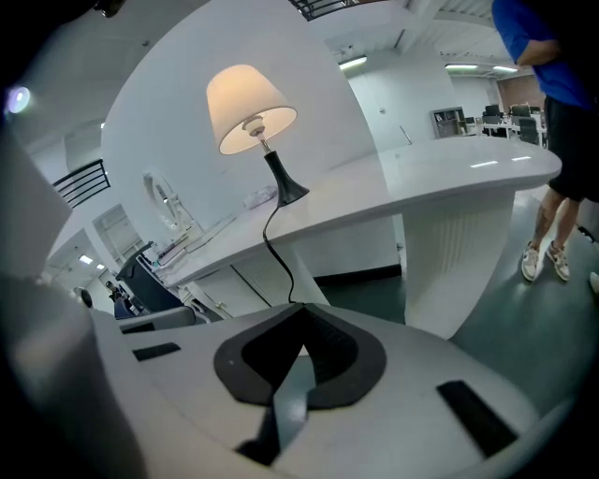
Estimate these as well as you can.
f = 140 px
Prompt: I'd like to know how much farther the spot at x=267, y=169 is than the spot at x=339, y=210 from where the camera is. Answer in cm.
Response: about 49.1 centimeters

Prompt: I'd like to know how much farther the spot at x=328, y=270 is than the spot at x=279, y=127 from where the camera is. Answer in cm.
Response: about 61.2 centimeters

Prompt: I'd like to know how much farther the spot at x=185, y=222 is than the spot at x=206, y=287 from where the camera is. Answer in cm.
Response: about 68.7 centimeters

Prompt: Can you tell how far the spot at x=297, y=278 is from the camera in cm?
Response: about 54.9 centimeters

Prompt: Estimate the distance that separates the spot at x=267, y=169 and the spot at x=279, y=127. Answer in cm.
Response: about 33.1 centimeters

